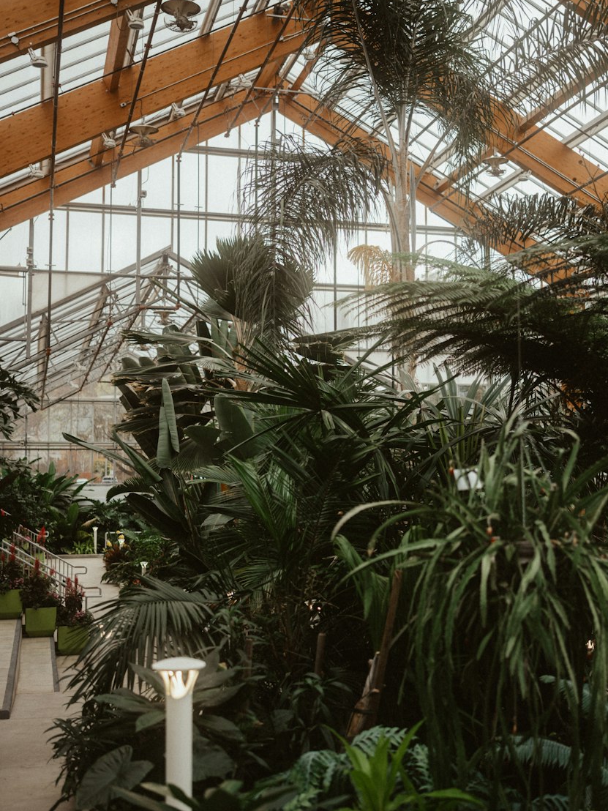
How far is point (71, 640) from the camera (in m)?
8.273
